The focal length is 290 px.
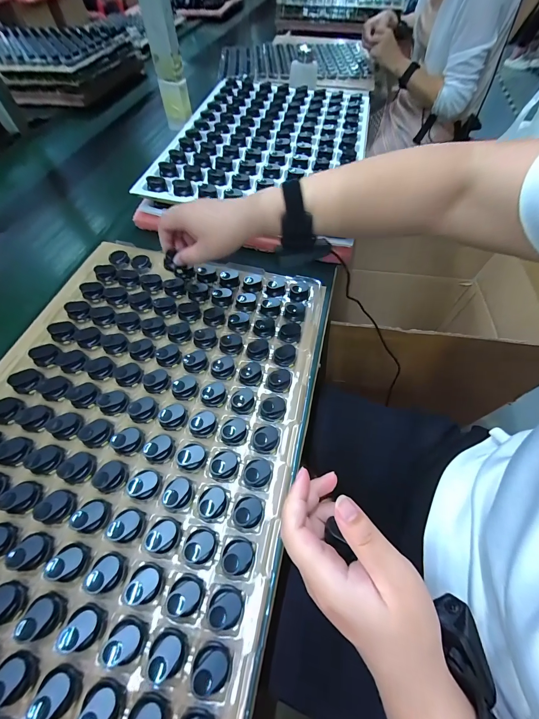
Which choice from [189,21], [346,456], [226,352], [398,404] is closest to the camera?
[226,352]

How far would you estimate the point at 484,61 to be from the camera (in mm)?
742

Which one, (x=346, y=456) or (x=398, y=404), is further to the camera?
(x=398, y=404)

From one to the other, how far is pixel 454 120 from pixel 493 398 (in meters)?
0.878

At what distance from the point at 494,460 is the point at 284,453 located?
0.777ft

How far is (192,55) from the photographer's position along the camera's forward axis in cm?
134.8

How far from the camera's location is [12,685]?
209 mm

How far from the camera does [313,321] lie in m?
0.415

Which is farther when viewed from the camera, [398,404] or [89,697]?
[398,404]

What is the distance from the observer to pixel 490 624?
0.792ft

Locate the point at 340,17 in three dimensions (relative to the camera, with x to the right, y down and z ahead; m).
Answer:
(0.260, -1.245, 1.043)

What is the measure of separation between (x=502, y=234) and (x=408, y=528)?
1.522 feet

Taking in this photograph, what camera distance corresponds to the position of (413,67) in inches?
31.65

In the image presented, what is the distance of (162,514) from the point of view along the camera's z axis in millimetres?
281

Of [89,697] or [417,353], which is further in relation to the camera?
[417,353]

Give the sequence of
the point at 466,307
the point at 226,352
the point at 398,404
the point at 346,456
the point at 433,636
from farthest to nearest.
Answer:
the point at 466,307
the point at 398,404
the point at 346,456
the point at 226,352
the point at 433,636

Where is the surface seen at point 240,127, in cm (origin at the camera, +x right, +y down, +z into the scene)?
(-5.6, -45.2, 55.7)

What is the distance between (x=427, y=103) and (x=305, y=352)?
3.490 feet

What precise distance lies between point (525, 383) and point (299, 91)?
2.615 feet

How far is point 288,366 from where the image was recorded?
1.207ft

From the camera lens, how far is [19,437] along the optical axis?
1.008ft

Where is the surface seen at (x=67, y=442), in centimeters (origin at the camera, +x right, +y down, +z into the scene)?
(-21.9, 9.0, 31.1)

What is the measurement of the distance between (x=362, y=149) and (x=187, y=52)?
1.423 meters
